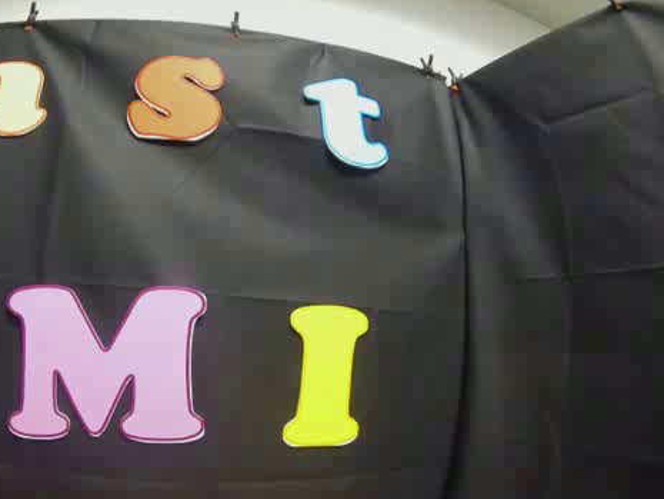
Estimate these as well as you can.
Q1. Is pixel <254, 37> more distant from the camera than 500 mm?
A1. yes

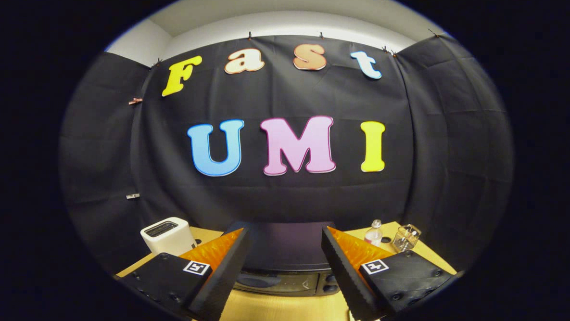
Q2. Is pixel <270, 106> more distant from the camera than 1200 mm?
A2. no

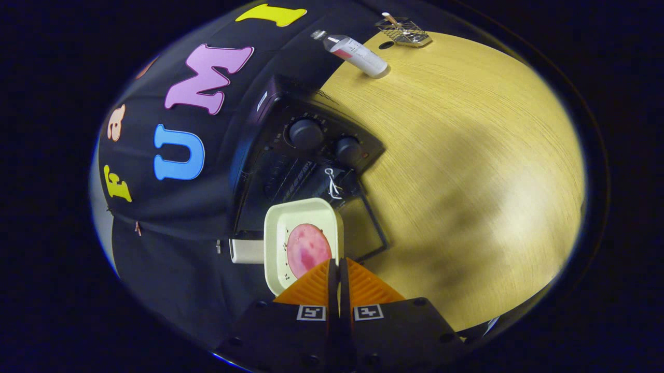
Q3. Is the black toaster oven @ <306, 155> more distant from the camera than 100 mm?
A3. yes

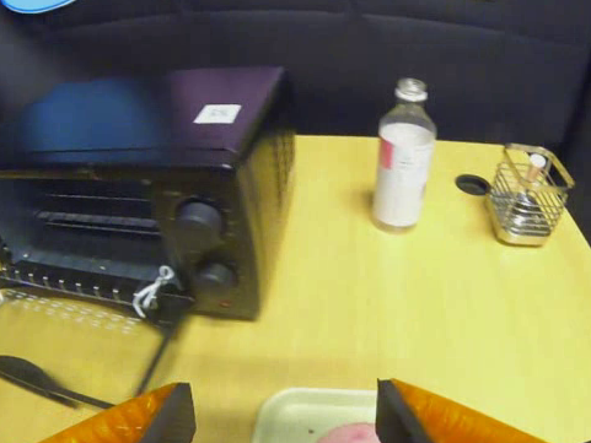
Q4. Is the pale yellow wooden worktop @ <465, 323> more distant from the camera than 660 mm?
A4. no

